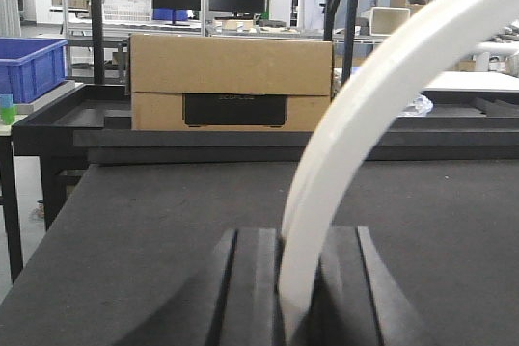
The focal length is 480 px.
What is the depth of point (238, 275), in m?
0.086
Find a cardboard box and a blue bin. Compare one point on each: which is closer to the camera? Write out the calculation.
Cardboard box: at (213, 84), depth ~ 105.7 cm
Blue bin: at (26, 66), depth ~ 153.2 cm
Compare the depths: 105.7 < 153.2
Answer: cardboard box
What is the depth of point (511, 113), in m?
1.925
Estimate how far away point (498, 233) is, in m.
0.841
